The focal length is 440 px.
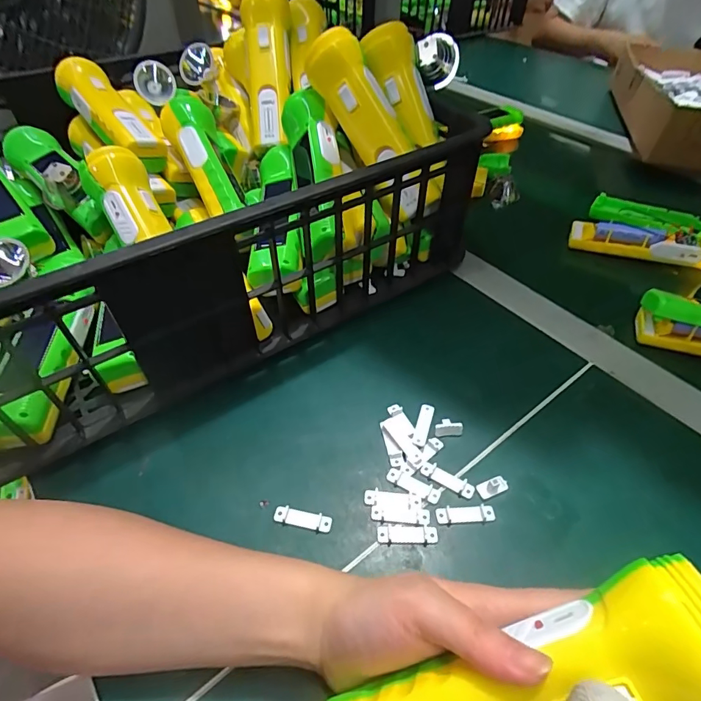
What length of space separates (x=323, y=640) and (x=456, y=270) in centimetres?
35.7

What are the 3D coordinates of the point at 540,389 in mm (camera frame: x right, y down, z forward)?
(153, 32, 354)

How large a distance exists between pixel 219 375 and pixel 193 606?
18.3 cm

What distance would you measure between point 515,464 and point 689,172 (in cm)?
58.7

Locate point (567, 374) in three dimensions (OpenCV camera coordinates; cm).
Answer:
(18.0, 2.0, 36.4)

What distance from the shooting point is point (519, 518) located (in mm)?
284

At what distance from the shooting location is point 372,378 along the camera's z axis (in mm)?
364

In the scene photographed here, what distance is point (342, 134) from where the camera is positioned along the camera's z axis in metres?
0.466

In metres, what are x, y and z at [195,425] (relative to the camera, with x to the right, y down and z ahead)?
(-0.117, 0.057, 0.332)

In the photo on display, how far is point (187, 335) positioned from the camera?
1.050 ft

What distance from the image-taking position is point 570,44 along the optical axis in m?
1.161

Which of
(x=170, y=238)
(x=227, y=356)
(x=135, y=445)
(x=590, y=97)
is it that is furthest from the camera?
(x=590, y=97)

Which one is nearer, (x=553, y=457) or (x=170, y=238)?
(x=170, y=238)

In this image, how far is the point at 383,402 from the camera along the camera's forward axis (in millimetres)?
345

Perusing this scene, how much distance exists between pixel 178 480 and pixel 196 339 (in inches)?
3.97

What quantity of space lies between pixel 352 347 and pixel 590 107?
1.177 m

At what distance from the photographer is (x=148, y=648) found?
0.207m

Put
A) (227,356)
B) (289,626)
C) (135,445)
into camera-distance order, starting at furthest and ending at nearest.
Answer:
(227,356), (135,445), (289,626)

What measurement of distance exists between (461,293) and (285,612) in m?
0.322

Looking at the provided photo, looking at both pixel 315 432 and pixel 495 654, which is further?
pixel 315 432

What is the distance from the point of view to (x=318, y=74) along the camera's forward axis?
0.415 metres

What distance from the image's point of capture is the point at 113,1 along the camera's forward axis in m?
0.506
